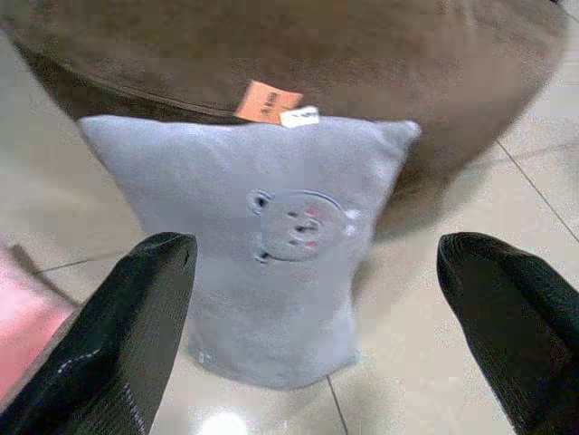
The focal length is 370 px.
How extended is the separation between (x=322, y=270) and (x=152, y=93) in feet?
0.769

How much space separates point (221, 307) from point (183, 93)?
0.212 meters

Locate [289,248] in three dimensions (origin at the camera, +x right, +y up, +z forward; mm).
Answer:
(3, -29, 317)

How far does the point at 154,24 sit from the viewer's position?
0.351 metres

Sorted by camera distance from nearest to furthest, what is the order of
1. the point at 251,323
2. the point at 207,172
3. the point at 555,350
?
1. the point at 555,350
2. the point at 207,172
3. the point at 251,323

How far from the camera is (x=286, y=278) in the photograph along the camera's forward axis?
341mm

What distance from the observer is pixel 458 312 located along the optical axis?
0.095m

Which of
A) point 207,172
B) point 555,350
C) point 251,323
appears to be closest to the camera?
point 555,350

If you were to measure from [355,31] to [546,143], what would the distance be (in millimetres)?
715

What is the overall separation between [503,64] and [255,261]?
335 millimetres

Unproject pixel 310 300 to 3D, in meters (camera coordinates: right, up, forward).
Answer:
(0.024, -0.087, 0.375)

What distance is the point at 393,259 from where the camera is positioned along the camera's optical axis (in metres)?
0.646

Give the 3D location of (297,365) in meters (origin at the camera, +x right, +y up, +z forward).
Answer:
(0.013, -0.193, 0.470)

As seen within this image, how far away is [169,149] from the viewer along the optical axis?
0.297 m

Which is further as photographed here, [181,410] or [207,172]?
[181,410]

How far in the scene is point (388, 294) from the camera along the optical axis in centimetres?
61.3

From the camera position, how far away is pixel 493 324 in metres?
0.078

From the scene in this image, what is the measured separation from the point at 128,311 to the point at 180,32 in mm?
350

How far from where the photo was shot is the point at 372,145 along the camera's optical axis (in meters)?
0.292

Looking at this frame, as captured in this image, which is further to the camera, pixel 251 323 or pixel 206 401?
pixel 206 401

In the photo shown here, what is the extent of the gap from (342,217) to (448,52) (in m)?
0.211

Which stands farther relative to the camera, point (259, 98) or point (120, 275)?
point (259, 98)

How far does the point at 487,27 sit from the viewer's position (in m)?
0.393
